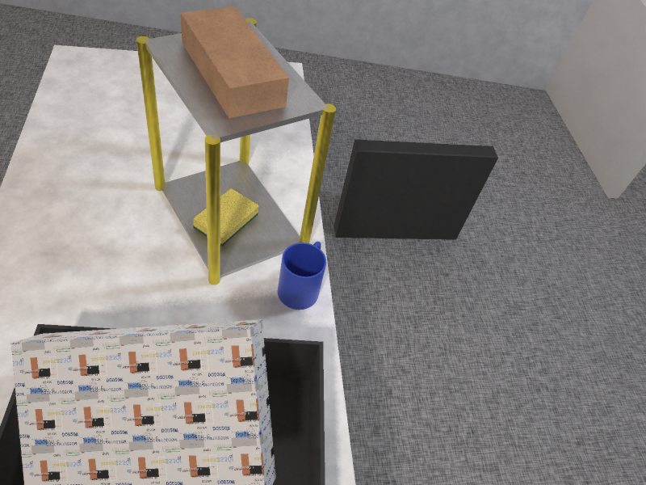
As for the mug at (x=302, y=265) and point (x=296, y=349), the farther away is the mug at (x=302, y=265).
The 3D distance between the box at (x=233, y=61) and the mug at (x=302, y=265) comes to 38.2 cm.
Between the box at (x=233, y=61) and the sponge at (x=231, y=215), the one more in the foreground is the box.
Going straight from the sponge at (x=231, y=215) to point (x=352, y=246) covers 110.3 cm.
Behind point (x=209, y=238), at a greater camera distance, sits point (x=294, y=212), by 23.6 cm.
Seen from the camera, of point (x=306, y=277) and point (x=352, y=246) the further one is point (x=352, y=246).
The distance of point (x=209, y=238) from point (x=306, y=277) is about 17.0 cm.
